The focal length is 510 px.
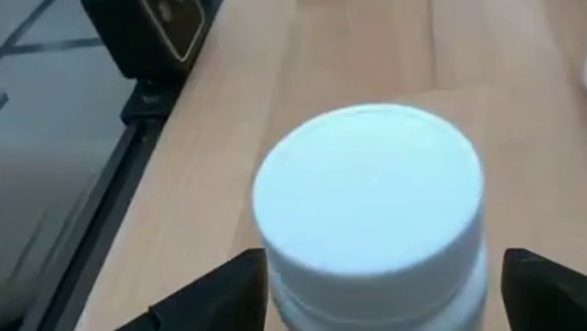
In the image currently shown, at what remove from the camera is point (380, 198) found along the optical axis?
0.245 feet

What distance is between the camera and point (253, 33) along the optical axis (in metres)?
0.260

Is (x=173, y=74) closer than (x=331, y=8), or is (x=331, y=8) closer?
(x=173, y=74)

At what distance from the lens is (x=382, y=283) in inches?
2.72

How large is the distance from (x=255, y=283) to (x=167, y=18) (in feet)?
0.534

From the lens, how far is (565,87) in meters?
0.183

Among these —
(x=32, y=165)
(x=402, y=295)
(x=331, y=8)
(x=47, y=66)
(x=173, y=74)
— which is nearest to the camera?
(x=402, y=295)

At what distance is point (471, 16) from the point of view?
227 mm

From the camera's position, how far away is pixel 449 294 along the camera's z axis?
0.249ft

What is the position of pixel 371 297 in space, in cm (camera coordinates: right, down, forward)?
(1.1, 1.9, 7.2)

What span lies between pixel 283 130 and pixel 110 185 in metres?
0.071

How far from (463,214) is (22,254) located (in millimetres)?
624

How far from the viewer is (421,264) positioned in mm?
68

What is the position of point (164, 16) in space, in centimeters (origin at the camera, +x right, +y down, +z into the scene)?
(-5.5, -6.3, 22.4)

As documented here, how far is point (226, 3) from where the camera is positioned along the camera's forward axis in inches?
11.34

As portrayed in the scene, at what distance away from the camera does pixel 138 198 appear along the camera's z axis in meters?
0.196

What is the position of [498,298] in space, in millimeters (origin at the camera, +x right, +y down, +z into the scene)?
(56, 36, 133)

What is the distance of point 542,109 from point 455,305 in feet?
0.410

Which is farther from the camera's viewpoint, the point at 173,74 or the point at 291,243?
the point at 173,74

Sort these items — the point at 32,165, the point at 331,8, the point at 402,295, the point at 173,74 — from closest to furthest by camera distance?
the point at 402,295 → the point at 173,74 → the point at 331,8 → the point at 32,165

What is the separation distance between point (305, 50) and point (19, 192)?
499 mm

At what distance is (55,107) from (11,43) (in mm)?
659

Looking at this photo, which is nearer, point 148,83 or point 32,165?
point 148,83
